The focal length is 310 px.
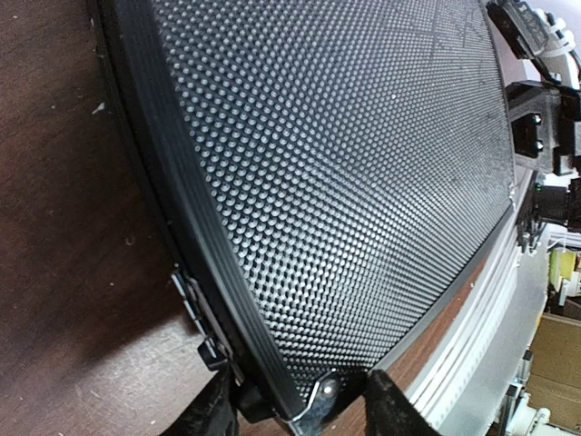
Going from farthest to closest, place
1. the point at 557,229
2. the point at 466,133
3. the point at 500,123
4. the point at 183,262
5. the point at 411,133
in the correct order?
the point at 557,229 > the point at 500,123 > the point at 466,133 > the point at 411,133 > the point at 183,262

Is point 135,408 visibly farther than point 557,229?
No

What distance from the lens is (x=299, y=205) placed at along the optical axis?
0.073 m

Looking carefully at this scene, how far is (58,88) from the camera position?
79 millimetres

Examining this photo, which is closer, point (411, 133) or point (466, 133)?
point (411, 133)

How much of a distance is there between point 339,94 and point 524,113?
187 millimetres

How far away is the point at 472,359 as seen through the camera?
1.055 feet

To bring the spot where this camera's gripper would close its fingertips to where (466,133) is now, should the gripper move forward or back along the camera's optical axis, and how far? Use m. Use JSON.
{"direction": "forward", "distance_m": 0.024}

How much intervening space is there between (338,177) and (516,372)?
0.829m

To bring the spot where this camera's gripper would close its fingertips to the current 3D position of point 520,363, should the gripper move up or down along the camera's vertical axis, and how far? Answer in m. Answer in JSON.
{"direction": "down", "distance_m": 0.298}

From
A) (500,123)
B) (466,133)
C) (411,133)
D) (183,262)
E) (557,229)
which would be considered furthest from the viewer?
(557,229)

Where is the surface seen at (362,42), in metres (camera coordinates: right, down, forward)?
(0.019, -0.055, 0.079)

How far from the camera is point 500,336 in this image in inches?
15.55

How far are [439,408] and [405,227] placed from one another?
1.024 ft

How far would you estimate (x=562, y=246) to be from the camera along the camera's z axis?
0.566 meters

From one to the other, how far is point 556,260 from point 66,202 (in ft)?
3.039

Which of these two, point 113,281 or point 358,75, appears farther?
point 113,281

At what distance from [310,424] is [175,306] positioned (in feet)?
0.230

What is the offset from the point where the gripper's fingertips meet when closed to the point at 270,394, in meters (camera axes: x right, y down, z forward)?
(-0.008, -0.009, -0.021)

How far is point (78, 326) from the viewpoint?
0.302 feet

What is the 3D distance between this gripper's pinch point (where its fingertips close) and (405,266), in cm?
5.3

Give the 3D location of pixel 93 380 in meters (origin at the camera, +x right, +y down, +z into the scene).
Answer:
(-0.084, 0.063, 0.095)

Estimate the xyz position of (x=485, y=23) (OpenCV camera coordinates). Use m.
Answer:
(0.110, -0.120, 0.129)

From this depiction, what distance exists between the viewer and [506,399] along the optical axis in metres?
0.548

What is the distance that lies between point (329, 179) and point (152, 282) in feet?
0.262

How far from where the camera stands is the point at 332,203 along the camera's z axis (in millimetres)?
78

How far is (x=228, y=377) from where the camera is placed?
84 millimetres
